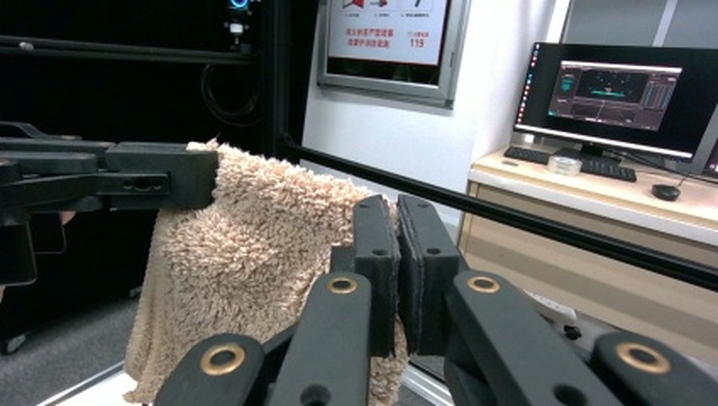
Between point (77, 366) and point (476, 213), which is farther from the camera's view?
point (77, 366)

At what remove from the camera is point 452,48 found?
4.002 ft

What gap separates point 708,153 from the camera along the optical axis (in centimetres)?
119.2

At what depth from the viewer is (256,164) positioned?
0.16m

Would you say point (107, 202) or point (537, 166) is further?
point (537, 166)

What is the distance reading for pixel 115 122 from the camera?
1150 mm

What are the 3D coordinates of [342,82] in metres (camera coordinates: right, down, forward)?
(-0.061, -0.507, 1.525)

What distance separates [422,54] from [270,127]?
0.62m

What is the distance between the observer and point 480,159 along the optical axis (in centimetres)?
133.7

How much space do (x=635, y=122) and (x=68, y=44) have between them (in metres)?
1.78

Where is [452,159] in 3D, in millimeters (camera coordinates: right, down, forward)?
(344, -159, 1325)

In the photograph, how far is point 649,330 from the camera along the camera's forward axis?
1109mm

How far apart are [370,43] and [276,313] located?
1430 millimetres

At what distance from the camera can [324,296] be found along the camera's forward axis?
6.8cm

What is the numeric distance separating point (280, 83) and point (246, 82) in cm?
19.0

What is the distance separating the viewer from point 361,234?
91 millimetres

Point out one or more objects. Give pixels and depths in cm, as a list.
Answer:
- towel (246,261): 15.2 cm

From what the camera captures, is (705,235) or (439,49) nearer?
(705,235)
